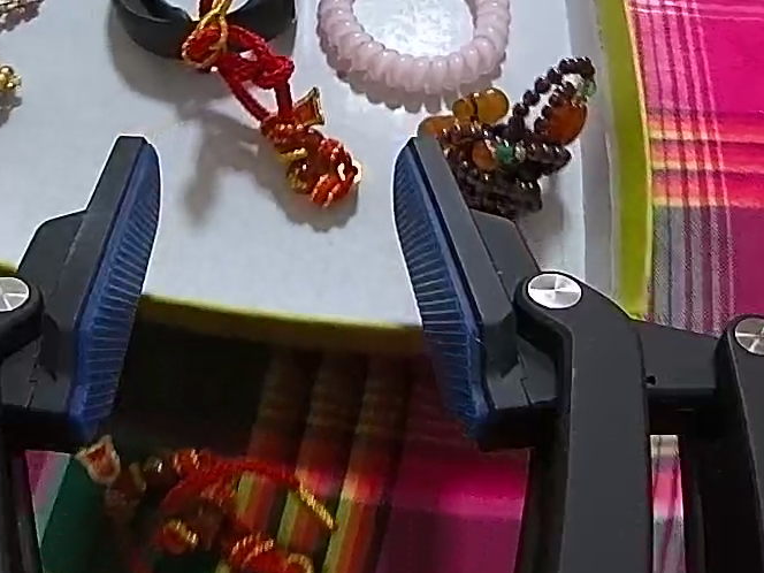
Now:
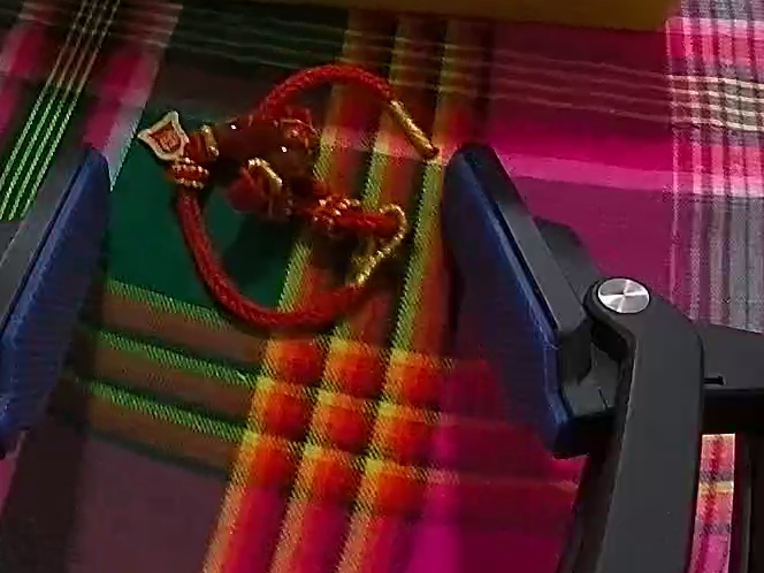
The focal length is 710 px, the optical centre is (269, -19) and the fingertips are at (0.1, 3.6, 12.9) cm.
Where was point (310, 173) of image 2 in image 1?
[230, 515]
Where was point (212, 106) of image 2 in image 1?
[141, 436]
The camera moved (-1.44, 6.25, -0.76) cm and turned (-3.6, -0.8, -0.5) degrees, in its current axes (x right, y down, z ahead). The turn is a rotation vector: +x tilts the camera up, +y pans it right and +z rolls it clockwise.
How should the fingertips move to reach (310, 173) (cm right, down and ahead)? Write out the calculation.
Match in image 1: (230, 515)
Lens distortion: too large to triangulate
Depth ≈ 12.3 cm
Right of the camera = (x − centre x) × depth / focal length = (310 − 269) × 12.3 / 710 = 0.7 cm
Down from the camera = (y − centre y) × depth / focal length = (173 − (-19)) × 12.3 / 710 = 3.3 cm
Offset = (right, down, depth) − fingertips = (0.7, 3.3, 12.3) − (0.1, 3.6, 12.9) = (0.6, -0.3, -0.6) cm
If I closed now, would that point be between the fingertips? yes
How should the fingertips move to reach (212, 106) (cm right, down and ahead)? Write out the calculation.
Match in image 1: (141, 436)
Lens distortion: too large to triangulate
Depth ≈ 14.0 cm
Right of the camera = (x − centre x) × depth / focal length = (212 − 269) × 14.0 / 710 = -1.1 cm
Down from the camera = (y − centre y) × depth / focal length = (106 − (-19)) × 14.0 / 710 = 2.5 cm
Offset = (right, down, depth) − fingertips = (-1.1, 2.5, 14.0) − (0.1, 3.6, 12.9) = (-1.2, -1.1, 1.1) cm
If I closed now, would that point be between the fingertips? maybe
